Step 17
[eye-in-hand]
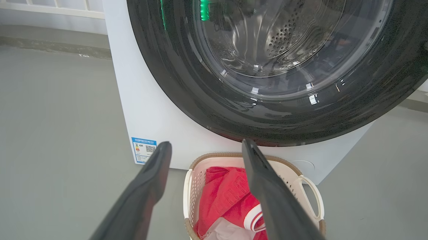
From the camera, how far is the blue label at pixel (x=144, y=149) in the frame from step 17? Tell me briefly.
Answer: Around 48.3 cm.
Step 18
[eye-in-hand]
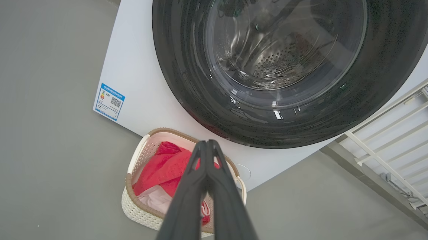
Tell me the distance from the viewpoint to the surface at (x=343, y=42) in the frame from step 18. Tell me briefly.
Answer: It's roughly 32.0 cm from the lens.
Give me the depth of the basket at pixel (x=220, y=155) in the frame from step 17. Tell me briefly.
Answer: Maybe 45.2 cm.
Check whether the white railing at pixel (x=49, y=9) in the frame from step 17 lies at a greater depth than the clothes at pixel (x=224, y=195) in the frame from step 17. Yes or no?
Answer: Yes
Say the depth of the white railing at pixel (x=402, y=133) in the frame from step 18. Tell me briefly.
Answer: 107.4 cm or so.
